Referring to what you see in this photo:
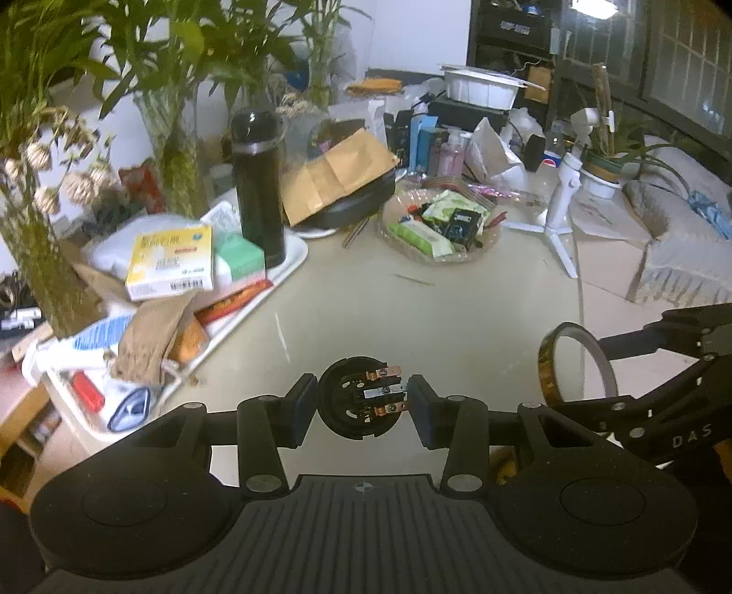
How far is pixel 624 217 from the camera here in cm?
117.4

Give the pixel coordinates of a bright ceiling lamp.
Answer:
(590, 6)

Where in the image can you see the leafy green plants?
(57, 55)

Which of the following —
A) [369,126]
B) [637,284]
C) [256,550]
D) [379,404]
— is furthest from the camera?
[637,284]

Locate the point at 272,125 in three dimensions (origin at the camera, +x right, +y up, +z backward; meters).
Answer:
(-0.114, 0.229, -0.382)

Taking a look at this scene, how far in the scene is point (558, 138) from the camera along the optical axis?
102.0 centimetres

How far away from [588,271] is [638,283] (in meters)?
0.258

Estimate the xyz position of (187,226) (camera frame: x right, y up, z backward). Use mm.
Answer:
(-245, 109, -423)

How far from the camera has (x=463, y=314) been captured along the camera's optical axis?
1.499ft

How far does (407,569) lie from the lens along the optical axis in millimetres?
40

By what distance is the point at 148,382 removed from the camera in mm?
278

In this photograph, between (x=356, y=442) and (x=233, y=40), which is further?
(x=233, y=40)

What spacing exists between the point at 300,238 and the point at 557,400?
0.467m

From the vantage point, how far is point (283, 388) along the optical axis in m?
0.362

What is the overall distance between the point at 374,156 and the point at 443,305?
0.270 metres

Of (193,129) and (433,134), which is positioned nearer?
(193,129)

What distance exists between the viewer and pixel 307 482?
0.201ft

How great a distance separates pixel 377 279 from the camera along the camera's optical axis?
19.96 inches

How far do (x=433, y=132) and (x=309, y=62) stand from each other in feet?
1.146
